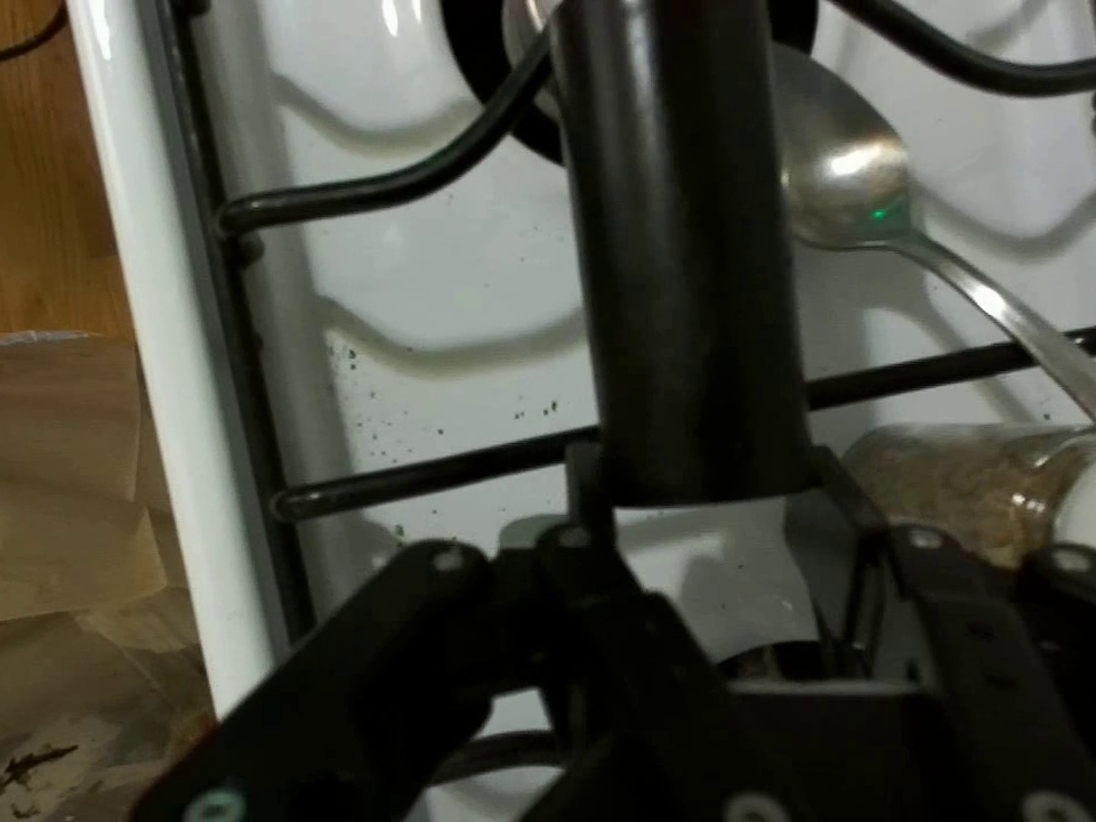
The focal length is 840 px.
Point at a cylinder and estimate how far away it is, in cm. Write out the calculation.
Pixel: (660, 61)
Endpoints: (579, 258), (788, 237)
Size in pixels = √((788 - 579)² + (258 - 237)²) = 210 px
Actual size ≈ 3.7 cm
Depth = focal length · actual size / size in pixels = 840 · 3.7 / 210 = 14.8 cm
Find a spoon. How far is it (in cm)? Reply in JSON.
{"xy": [843, 152], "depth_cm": 20.3}
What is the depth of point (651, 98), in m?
0.139
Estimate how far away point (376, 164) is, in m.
0.217
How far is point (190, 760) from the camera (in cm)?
8.3
